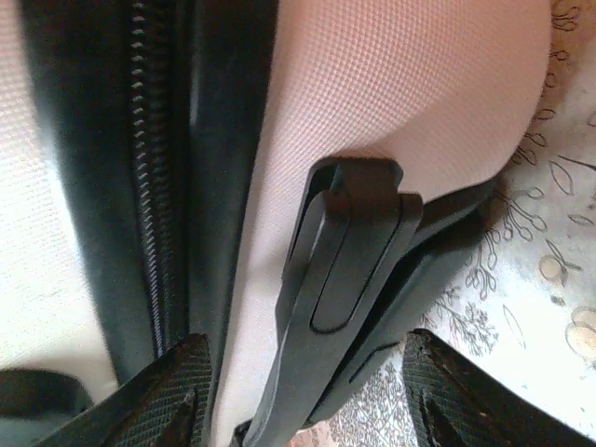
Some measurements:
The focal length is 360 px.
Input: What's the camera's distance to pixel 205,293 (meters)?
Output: 0.097 m
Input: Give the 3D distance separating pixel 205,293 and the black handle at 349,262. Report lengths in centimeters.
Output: 4.1 cm
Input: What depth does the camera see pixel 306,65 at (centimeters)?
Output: 6.5 cm
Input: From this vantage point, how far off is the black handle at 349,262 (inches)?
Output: 3.2 in
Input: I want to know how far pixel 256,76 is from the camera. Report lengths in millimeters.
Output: 62 mm
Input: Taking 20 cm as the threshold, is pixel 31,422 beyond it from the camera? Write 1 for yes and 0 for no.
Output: 0
